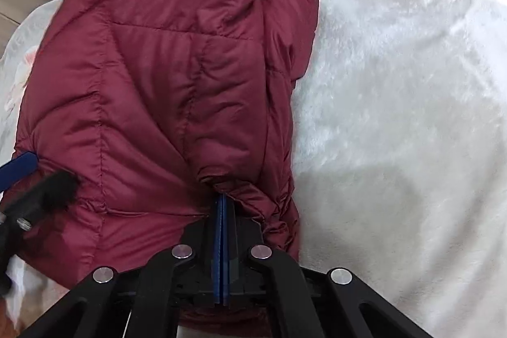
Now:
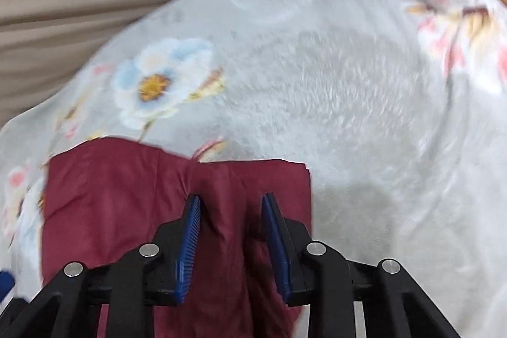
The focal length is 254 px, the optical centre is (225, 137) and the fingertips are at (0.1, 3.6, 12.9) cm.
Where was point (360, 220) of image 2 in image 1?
[366, 28]
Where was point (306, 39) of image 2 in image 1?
out of view
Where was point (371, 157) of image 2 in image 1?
out of view
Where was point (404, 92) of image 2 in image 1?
out of view
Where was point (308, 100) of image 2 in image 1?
out of view
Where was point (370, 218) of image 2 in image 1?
[376, 29]
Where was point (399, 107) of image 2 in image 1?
out of view
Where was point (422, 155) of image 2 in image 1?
[427, 5]
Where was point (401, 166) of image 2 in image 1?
[406, 5]
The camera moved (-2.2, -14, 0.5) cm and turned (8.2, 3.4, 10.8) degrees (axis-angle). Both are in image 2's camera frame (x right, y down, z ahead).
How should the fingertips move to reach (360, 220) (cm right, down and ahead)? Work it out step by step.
Match in image 1: (366, 28)
Lens distortion: too large to triangulate
Estimated depth ≈ 17.1 cm
Right of the camera ≈ 10.5 cm
Down from the camera ≈ 6.4 cm
Offset = (right, down, depth) - fingertips = (10.5, 6.4, 17.1) - (0.1, 3.6, 12.9) = (10.4, 2.8, 4.2) cm
Would the fingertips close on that exact spot? no
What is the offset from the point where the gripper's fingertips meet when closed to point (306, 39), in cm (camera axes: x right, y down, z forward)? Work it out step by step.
Match in image 1: out of view, so can't triangulate
Estimated depth ≈ 28.4 cm
Right of the camera ≈ 9.9 cm
Down from the camera ≈ -12.0 cm
Offset = (right, down, depth) - fingertips = (9.9, -12.0, 28.4) - (0.1, 3.6, 12.9) = (9.8, -15.6, 15.5) cm
Would the fingertips close on that exact spot? no
